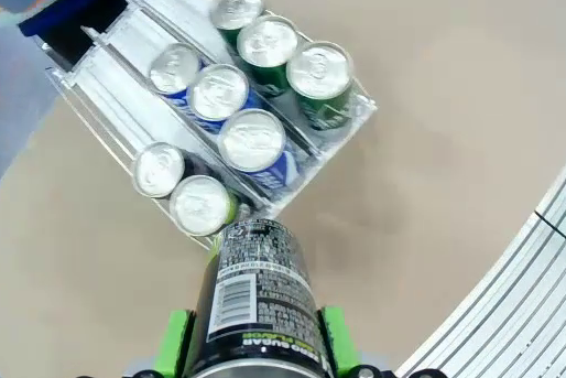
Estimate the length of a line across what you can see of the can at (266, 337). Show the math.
True size ≈ 4.1 cm
Edges: (191, 337), (322, 337)
Apparent size = 322 - 191 = 131 px
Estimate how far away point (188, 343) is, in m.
0.131
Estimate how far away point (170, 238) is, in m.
0.473
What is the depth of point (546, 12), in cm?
38.5
